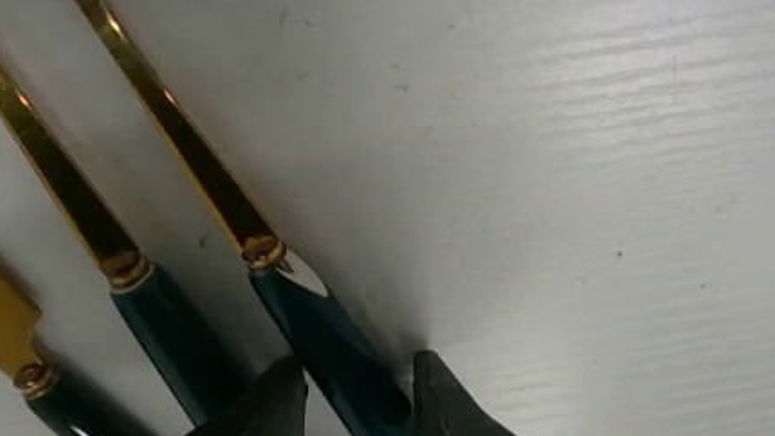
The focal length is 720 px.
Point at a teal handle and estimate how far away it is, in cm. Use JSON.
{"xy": [337, 355], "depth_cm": 14.1}
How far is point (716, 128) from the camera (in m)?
0.124
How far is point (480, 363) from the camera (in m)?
0.154
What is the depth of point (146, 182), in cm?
12.3
